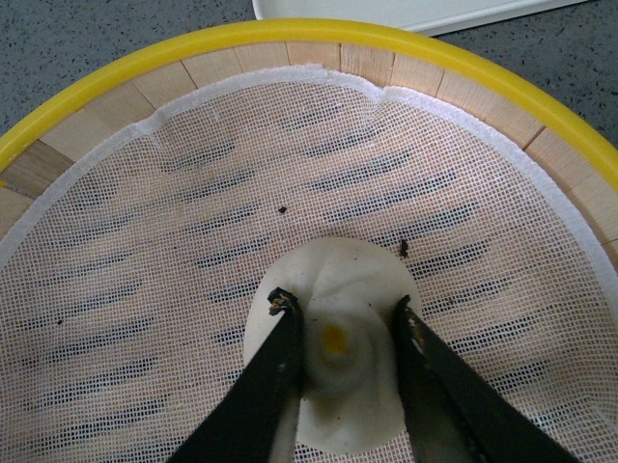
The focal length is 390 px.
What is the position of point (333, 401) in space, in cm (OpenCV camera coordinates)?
(0.5, 3.6, 8.4)

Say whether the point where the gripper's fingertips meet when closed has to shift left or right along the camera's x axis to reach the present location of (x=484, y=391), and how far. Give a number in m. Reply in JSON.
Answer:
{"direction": "right", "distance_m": 0.022}

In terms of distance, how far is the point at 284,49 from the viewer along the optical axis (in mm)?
123

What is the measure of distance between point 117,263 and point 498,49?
0.624 feet

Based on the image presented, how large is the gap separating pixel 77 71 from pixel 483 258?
0.723 feet

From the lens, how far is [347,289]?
3.55 inches

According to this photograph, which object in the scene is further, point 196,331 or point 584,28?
point 584,28

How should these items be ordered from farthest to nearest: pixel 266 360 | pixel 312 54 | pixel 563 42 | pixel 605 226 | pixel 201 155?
pixel 563 42, pixel 201 155, pixel 312 54, pixel 605 226, pixel 266 360

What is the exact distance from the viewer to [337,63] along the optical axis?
12.4 centimetres

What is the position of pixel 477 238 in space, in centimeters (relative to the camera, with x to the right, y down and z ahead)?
(5.6, 0.1, 12.7)

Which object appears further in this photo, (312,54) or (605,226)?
(312,54)

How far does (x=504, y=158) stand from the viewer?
0.395 ft

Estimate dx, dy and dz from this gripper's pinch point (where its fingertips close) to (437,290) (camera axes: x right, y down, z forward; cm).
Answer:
(3.4, -0.4, 2.5)

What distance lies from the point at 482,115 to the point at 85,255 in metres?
0.145

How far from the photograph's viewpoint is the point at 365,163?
139mm

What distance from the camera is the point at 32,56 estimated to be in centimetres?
21.3

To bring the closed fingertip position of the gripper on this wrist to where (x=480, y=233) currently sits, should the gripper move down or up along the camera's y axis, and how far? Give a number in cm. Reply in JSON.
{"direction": "up", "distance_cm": 2.2}

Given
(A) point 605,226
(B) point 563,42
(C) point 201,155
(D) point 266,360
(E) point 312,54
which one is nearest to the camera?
(D) point 266,360

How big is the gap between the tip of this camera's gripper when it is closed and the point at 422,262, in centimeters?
4.3

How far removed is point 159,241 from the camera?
142 millimetres

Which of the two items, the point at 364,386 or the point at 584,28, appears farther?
the point at 584,28

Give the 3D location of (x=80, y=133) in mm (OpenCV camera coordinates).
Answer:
(-76, -35, 127)

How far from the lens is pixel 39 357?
132mm

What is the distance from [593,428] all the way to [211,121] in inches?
5.97

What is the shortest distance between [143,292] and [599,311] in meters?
0.143

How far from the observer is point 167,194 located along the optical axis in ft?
0.476

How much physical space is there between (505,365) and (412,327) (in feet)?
0.179
